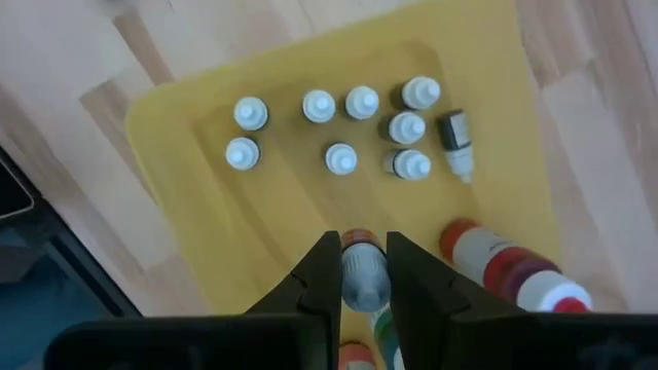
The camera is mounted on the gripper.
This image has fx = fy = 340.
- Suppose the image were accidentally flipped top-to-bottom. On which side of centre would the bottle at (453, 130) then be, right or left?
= right
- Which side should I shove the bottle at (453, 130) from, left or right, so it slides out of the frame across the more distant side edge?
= right
